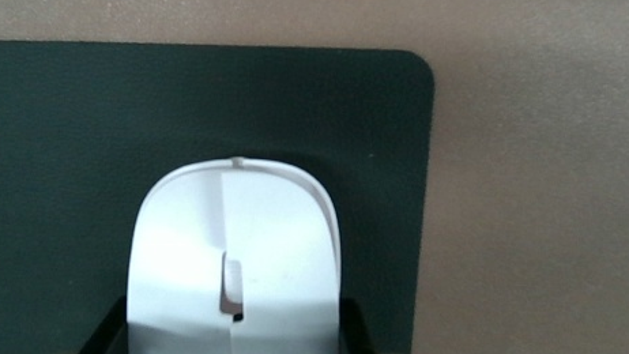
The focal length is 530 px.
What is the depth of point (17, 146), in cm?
16.3
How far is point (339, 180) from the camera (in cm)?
16.3
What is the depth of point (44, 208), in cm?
16.7
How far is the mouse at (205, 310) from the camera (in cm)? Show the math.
Physical size ≈ 5.4 cm
Opposite edges: (127, 310), (338, 310)
Apparent size = 338 - 127 = 211 px
Depth = focal length × physical size / apparent size = 530 × 5.4 / 211 = 13.6 cm
